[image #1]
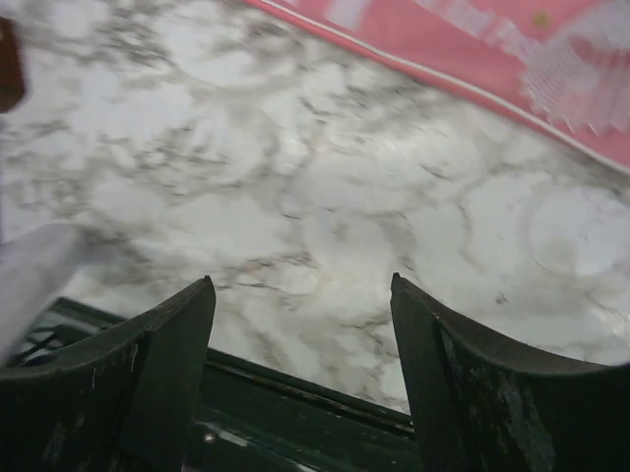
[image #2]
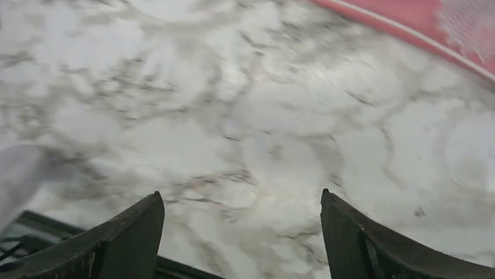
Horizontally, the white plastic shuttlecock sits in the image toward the right.
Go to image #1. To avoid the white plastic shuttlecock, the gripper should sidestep left.
